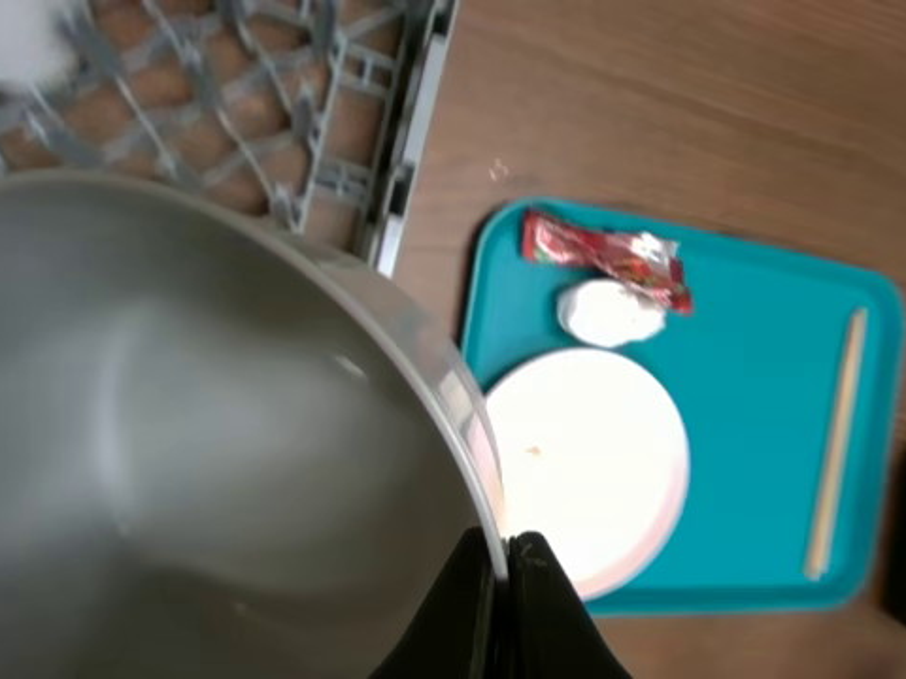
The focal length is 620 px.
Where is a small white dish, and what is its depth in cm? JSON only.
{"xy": [584, 414], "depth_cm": 46.1}
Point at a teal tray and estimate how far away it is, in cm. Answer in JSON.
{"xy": [742, 359], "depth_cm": 51.6}
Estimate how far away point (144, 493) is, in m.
0.131
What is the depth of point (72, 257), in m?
0.104
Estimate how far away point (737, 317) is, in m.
0.511
